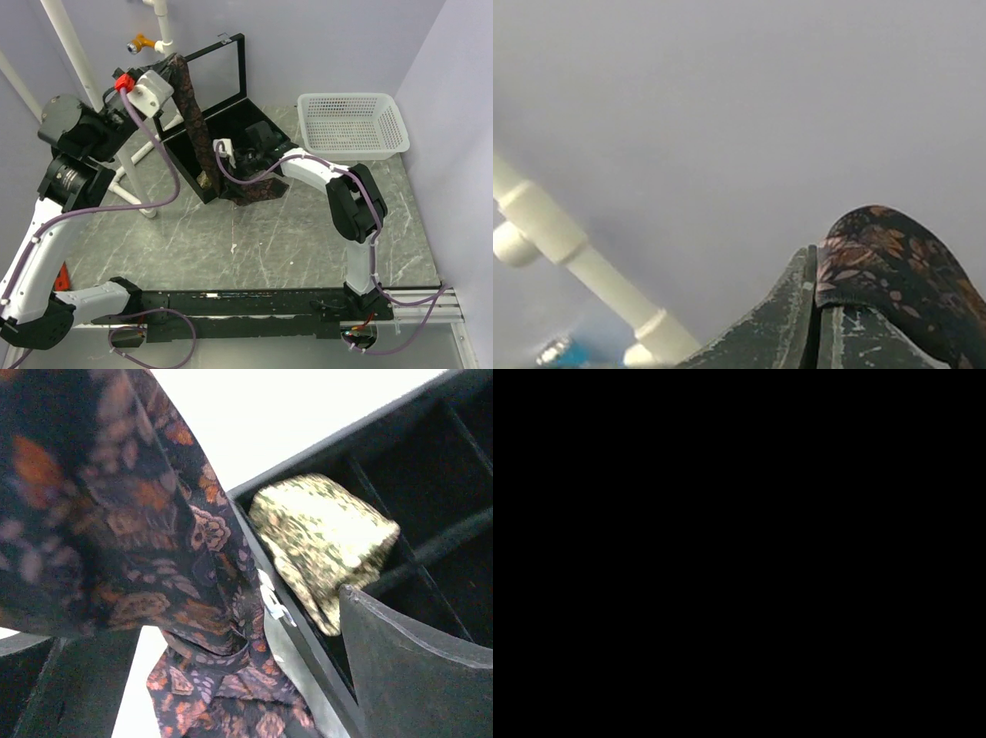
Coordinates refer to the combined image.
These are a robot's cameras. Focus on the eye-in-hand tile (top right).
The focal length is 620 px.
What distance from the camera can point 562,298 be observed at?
59.5cm

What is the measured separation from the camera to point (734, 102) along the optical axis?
1.993ft

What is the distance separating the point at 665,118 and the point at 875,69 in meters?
0.217

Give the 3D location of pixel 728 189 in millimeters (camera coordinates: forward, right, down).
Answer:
(619, -8, 5)

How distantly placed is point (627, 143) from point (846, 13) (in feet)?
0.816

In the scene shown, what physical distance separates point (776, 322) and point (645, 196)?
1.691 ft

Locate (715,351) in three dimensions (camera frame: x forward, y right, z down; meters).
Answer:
(0.088, -0.003, 0.023)

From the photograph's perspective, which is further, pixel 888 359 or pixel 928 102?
pixel 928 102

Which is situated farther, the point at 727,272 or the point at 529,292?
the point at 727,272

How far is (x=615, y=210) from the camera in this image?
0.601 m

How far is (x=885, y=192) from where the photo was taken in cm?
65.0

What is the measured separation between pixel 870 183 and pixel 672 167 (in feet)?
0.669

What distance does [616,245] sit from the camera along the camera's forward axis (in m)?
0.605

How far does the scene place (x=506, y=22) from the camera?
22.08 inches

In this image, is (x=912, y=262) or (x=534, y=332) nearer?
(x=912, y=262)

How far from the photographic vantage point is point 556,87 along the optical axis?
576 millimetres

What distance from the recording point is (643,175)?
0.601 meters
